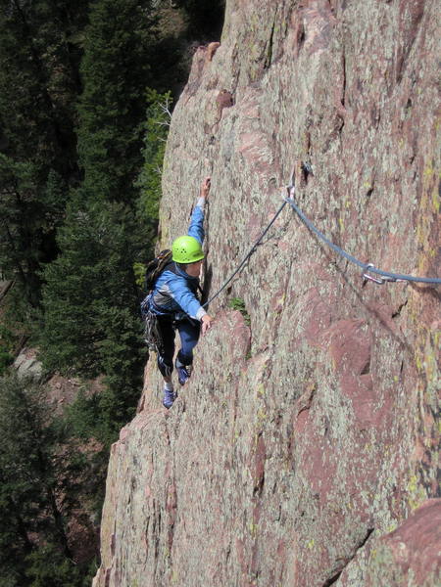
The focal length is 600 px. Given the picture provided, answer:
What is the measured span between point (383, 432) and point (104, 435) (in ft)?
72.7

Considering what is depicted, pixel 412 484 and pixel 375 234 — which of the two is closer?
pixel 412 484

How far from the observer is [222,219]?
350 inches

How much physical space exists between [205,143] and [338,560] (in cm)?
786

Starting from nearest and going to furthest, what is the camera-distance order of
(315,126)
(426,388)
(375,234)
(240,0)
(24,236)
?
(426,388), (375,234), (315,126), (240,0), (24,236)

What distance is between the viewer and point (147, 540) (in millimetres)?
9891

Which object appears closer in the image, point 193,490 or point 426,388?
point 426,388

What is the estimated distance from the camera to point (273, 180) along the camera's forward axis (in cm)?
766

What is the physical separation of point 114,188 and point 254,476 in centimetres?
2715

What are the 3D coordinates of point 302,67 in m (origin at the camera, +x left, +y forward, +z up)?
(-0.98, 7.17, 2.71)

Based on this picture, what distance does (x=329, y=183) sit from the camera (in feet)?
20.3

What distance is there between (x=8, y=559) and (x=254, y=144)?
21341 mm

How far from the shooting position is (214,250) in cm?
928

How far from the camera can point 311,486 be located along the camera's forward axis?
5.56 metres

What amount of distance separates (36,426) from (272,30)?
775 inches

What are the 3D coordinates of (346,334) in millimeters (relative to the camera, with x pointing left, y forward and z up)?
(-1158, 5488, -374)

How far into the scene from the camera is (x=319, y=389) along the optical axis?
5.67 meters

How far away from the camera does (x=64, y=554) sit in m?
24.7

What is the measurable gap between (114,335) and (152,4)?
24.1 m

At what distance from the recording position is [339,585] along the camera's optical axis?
16.3ft

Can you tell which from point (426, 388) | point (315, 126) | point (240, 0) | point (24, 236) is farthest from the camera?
point (24, 236)

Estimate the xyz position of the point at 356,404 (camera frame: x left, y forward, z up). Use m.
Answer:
(-1.17, 5.12, -0.95)

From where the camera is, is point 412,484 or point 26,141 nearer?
point 412,484
